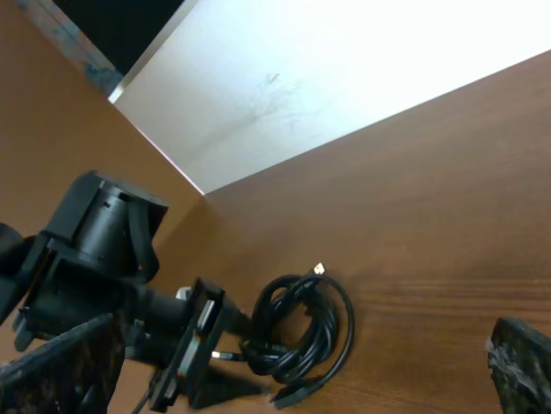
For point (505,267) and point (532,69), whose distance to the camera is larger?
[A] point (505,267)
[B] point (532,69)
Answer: B
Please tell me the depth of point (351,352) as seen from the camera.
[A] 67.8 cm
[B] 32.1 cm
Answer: B
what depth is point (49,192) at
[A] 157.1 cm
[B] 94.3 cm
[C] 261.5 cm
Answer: B
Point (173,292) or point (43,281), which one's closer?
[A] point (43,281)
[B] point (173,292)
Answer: A
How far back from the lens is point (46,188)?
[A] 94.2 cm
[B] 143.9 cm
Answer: A
